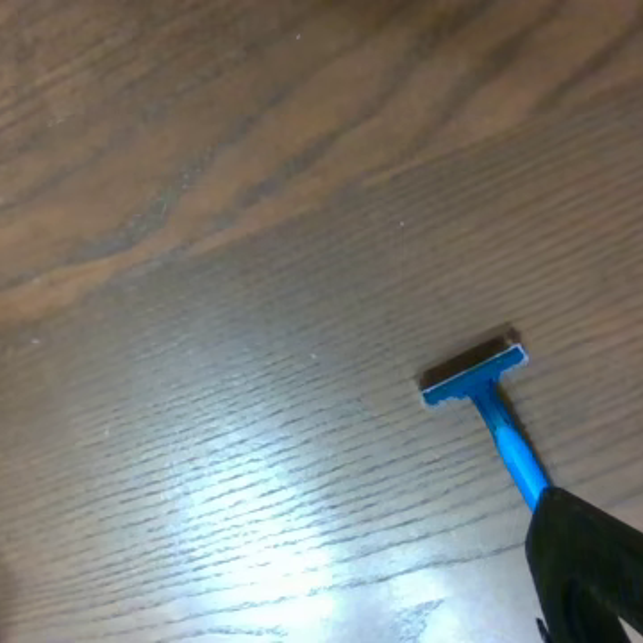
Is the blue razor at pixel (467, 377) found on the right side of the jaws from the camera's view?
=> yes
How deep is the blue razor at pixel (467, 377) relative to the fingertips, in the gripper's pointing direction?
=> Still 126 millimeters.
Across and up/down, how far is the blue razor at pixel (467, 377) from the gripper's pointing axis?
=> Move the gripper 88 millimeters right and 44 millimeters down.
